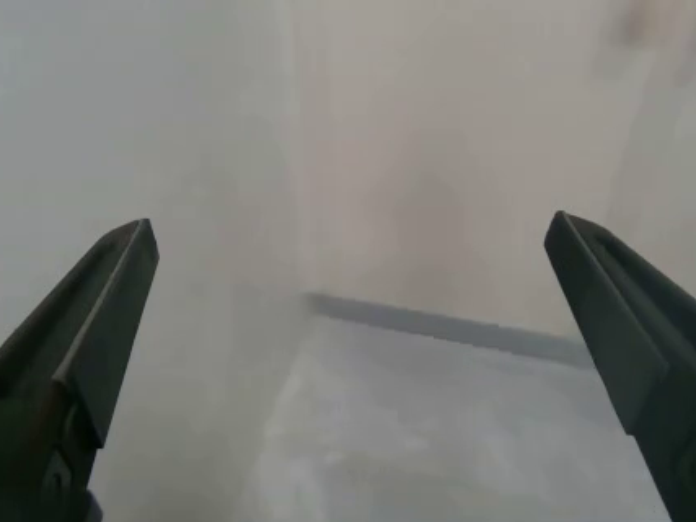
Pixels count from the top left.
Depth reading at point [475, 511]?
29.5 in

Estimate the camera's range to point [476, 441].
32.4 in

Judging by depth only, is the grey floor near [447, 447] nearer to the viewer than point [612, 194]? (yes/no)
No

How far away does point [471, 51] sit from the point where this was shot?
23.8 in

